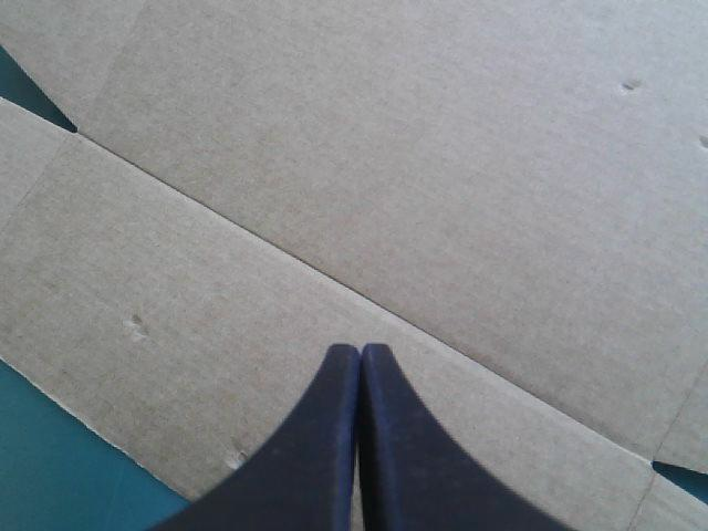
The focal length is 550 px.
Of the spot at pixel 214,450 and the spot at pixel 124,93, the one with the larger depth is the spot at pixel 124,93.
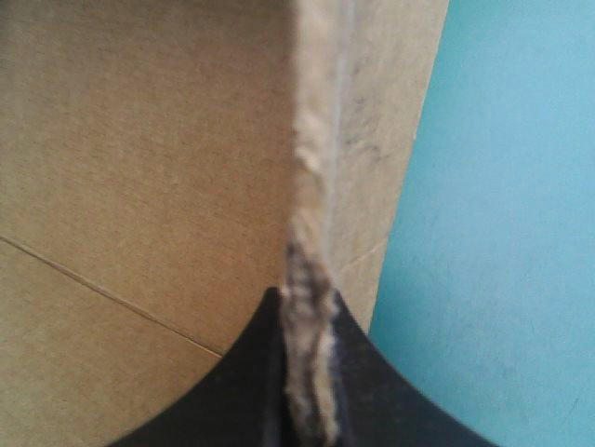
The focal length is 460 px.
Of the spot at pixel 528,399 and the spot at pixel 273,402, the one with the larger depth is the spot at pixel 528,399.
